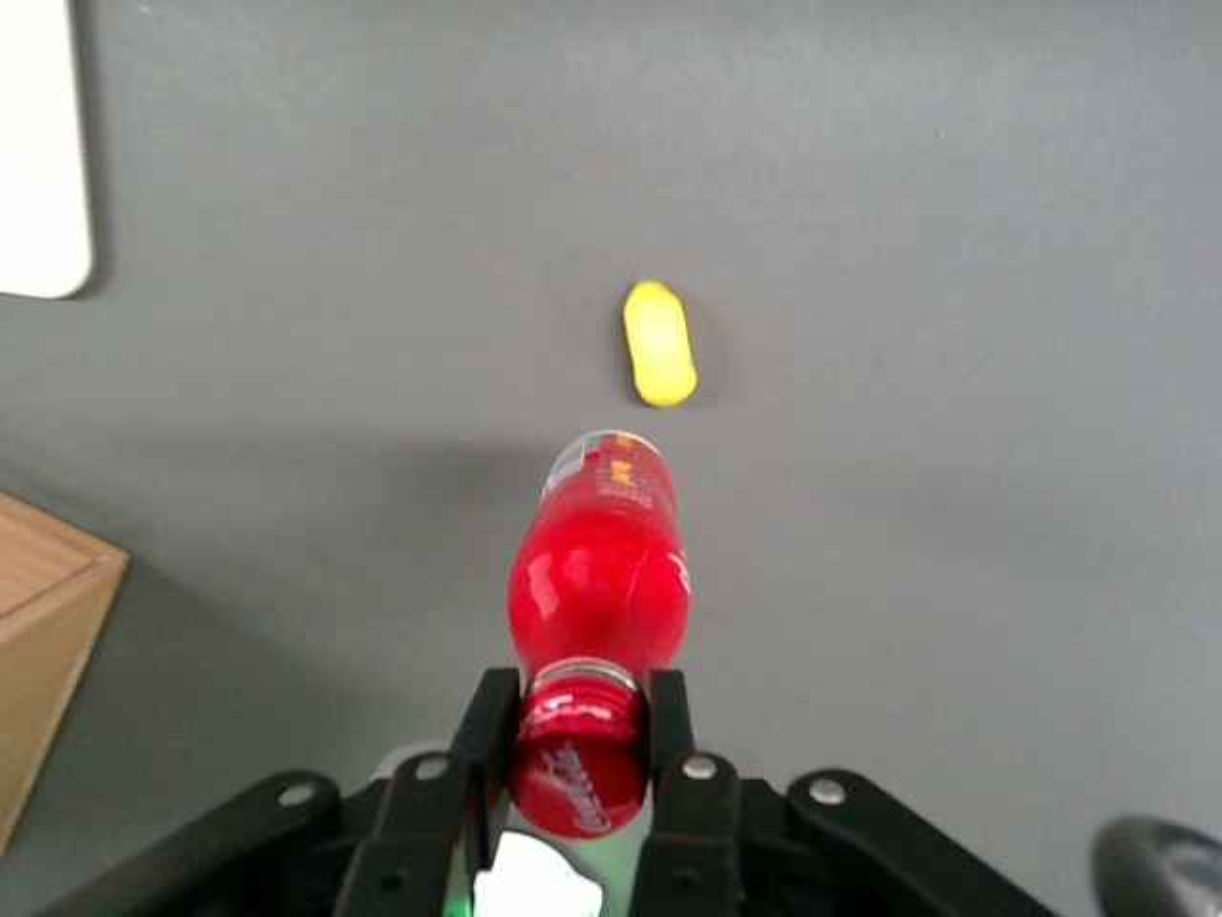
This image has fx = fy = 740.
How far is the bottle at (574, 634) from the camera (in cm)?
18.3
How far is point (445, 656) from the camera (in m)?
0.608
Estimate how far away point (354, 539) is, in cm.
57.7
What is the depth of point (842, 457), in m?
0.560
